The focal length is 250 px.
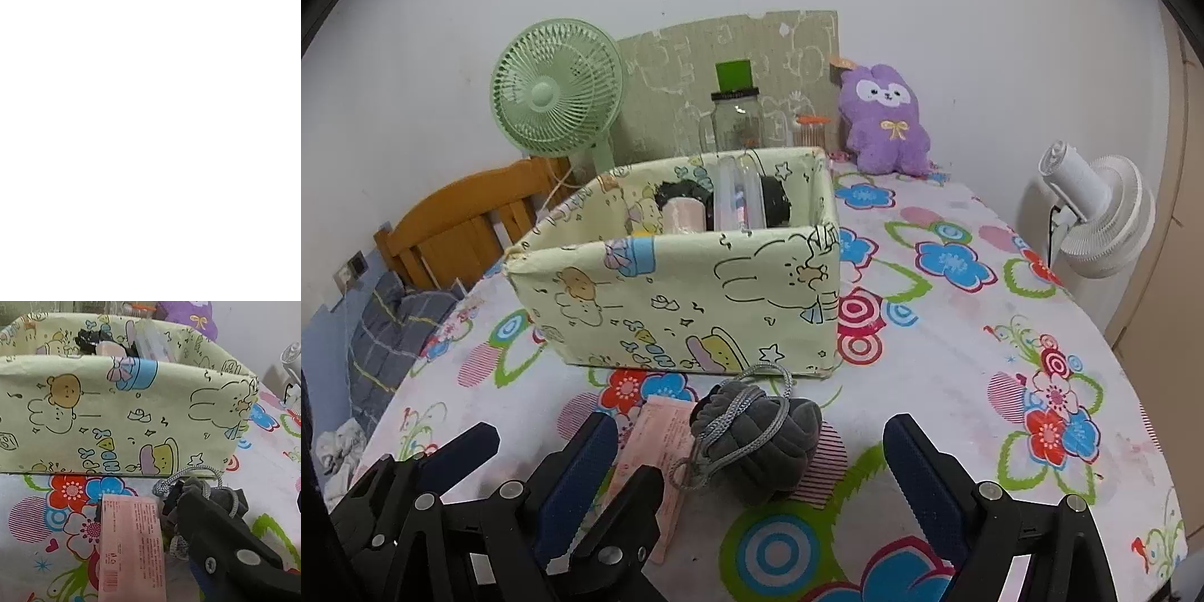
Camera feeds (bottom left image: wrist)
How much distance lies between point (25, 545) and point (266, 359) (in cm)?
90.0

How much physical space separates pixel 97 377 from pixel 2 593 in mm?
137

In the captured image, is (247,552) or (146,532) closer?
(247,552)

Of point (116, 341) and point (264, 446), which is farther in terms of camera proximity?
point (264, 446)

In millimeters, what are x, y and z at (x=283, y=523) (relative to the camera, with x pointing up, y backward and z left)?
(-61, -201, -124)

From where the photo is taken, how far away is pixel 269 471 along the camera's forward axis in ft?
0.833

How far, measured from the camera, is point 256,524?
0.195 meters

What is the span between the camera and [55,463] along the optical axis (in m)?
0.175

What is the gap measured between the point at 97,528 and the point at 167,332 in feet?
0.730

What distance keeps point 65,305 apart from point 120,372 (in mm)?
529

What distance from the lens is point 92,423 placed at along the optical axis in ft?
0.522

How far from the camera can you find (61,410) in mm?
148

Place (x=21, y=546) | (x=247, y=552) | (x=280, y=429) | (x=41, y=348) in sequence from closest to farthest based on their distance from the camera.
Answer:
(x=247, y=552) < (x=21, y=546) < (x=41, y=348) < (x=280, y=429)

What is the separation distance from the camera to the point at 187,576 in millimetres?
149

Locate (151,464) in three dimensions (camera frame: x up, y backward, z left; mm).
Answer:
(-10, -192, -1)

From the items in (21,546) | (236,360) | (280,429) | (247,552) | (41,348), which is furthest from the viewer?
(280,429)

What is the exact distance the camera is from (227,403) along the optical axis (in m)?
0.168

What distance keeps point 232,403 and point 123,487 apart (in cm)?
10.3

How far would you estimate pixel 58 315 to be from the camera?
232mm

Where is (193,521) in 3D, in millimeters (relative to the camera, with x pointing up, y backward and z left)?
(-25, -92, -17)

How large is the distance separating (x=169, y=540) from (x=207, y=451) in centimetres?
7.3

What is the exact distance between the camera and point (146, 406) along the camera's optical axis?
6.25 inches
